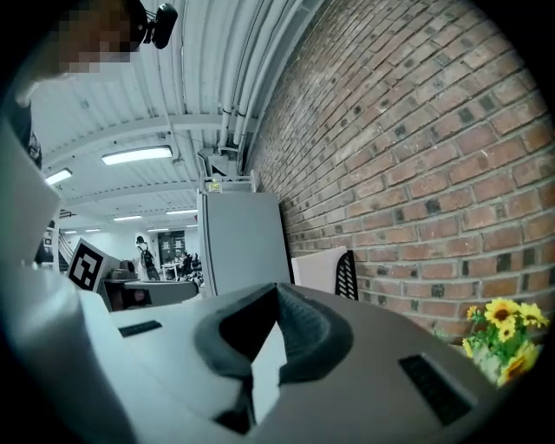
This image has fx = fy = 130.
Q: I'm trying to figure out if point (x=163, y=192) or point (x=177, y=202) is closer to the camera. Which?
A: point (x=163, y=192)
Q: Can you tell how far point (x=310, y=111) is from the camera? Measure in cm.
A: 59
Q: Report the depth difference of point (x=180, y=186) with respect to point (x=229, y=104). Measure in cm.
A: 174
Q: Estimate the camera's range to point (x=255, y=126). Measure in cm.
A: 154
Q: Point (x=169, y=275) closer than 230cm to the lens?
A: no
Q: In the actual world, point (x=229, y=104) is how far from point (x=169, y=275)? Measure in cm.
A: 493
